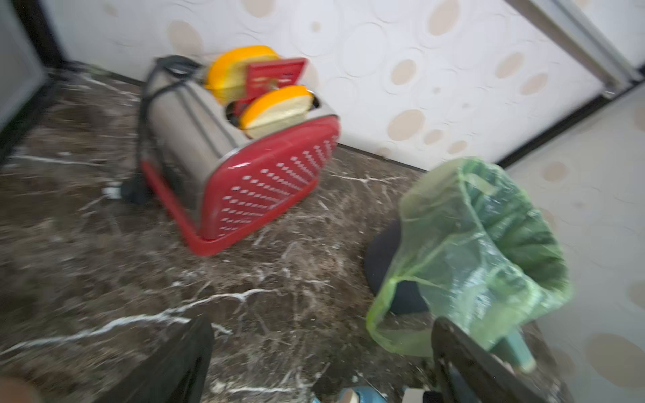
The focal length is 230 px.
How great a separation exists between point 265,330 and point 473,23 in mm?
658

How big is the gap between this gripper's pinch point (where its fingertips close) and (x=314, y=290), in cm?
31.5

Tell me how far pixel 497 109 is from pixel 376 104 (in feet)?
1.152

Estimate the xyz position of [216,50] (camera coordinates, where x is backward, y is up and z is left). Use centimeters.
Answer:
(-45.0, 28.3, 20.8)

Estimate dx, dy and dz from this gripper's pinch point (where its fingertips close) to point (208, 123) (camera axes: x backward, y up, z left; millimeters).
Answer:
(-143, 127, 118)

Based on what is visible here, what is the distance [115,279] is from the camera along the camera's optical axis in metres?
0.289

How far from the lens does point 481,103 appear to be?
0.611 meters

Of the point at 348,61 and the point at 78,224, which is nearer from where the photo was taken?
the point at 78,224

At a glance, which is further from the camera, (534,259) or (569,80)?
(569,80)

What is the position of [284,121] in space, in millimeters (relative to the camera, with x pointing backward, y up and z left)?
(-275, 91, 44)

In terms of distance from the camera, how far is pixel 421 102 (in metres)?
0.597

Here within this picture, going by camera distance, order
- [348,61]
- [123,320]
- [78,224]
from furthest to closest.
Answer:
[348,61]
[78,224]
[123,320]

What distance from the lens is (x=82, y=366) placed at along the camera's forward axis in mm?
243

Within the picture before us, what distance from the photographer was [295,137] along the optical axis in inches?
11.01

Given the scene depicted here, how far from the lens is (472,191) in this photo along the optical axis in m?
0.389

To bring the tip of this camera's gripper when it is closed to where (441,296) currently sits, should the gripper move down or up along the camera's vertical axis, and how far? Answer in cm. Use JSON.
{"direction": "down", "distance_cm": 5.1}

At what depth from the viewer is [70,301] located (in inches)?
10.32

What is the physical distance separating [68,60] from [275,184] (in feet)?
1.620

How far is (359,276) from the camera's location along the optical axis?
17.72 inches

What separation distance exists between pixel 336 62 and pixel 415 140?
353 millimetres

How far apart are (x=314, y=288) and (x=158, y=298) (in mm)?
228

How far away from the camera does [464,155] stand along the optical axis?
776 millimetres

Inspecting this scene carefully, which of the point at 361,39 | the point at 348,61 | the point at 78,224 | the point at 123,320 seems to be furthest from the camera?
the point at 348,61

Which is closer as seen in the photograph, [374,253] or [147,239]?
[147,239]

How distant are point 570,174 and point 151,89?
1.002 metres

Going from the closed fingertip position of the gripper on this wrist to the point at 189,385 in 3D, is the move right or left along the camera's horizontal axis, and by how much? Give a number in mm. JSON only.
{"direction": "left", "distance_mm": 47}

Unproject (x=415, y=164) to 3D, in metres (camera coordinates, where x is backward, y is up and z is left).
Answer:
(-0.788, 0.121, -0.335)
